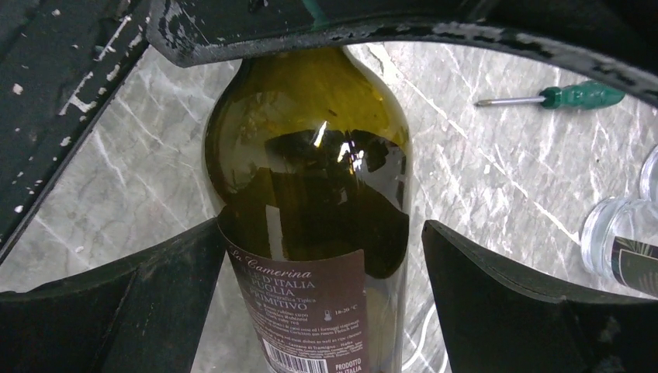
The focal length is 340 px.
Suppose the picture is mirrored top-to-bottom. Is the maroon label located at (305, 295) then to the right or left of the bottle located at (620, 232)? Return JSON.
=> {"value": "left"}
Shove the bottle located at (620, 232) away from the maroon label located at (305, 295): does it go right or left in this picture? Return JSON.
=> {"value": "right"}
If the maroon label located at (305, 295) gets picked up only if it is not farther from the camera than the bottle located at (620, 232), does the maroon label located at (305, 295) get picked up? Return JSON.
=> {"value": "yes"}
